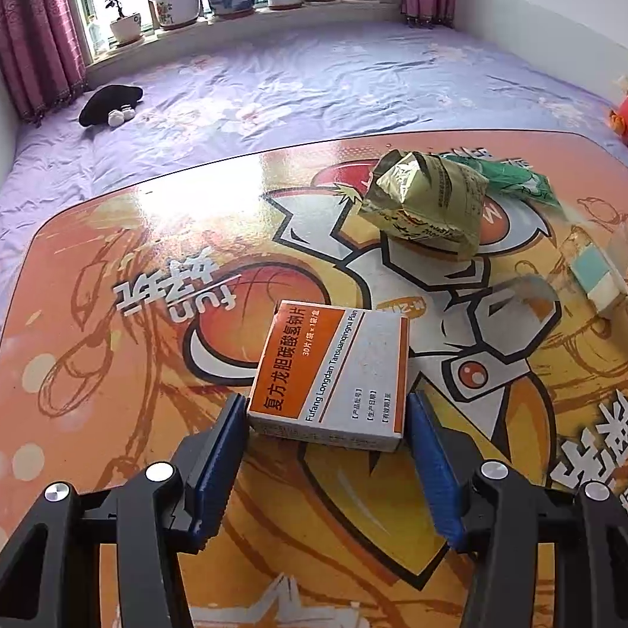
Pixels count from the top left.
### What is the distance between the black plush @ (113, 97) and the orange-and-white carton @ (330, 373), measured point to point?
Approximately 119.9 centimeters.

### How wide is the orange-and-white carton @ (330, 373), so I know how far to open the claw?
The orange-and-white carton @ (330, 373): about 4.9 centimeters.

### I want the one farther from the camera, the orange-and-white carton @ (330, 373) or the black plush @ (113, 97).
That's the black plush.

### The purple bedsheet @ (307, 86) is how far from the camera?
It's about 95.6 centimeters away.

